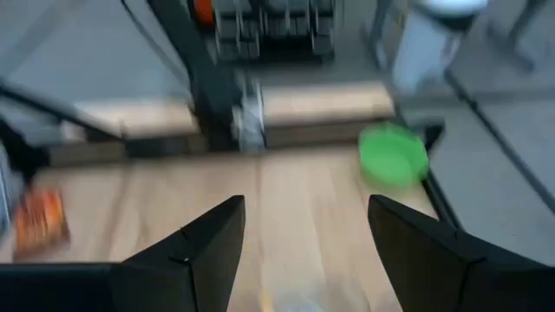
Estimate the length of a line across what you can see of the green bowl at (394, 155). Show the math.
Actual span ≈ 11.6 cm
Edges: (361, 159), (425, 151)
Apparent span = sqrt((425 - 361)^2 + (159 - 151)^2) = 64 px
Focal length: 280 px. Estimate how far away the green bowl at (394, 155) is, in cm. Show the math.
Depth = focal length * actual span / apparent span = 280 * 11.6 / 64 = 50.8 cm
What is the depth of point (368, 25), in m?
2.63
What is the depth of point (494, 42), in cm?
248.3
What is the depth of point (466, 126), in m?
1.79
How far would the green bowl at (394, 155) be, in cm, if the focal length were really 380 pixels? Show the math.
Depth = focal length * actual span / apparent span = 380 * 11.6 / 64 = 68.9 cm
